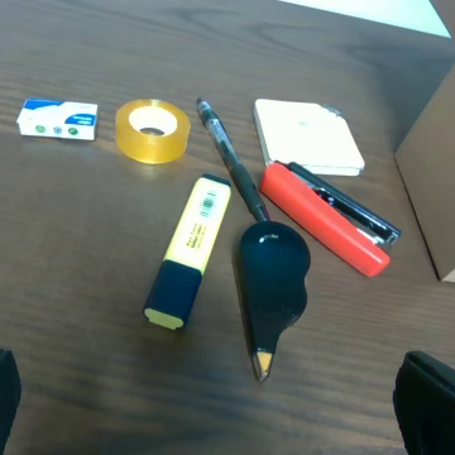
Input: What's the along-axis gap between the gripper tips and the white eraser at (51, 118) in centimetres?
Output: 22.7 cm
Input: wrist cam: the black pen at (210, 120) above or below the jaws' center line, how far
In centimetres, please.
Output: 0.4 cm up
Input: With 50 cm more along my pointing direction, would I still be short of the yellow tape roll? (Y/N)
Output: N
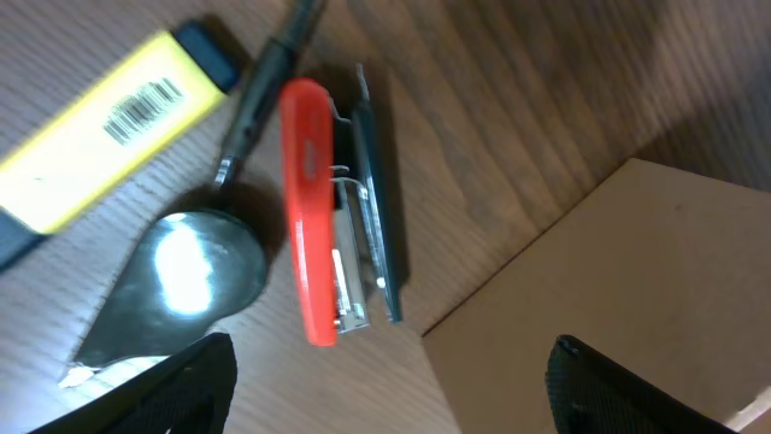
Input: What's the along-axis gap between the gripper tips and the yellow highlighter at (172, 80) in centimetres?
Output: 5.2 cm
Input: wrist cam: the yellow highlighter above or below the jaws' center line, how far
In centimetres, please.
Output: 5.8 cm up
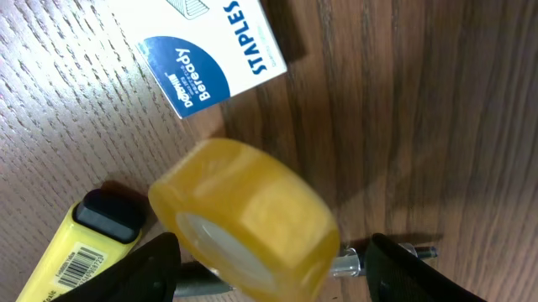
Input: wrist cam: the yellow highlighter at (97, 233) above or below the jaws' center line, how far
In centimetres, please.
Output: 0.4 cm up
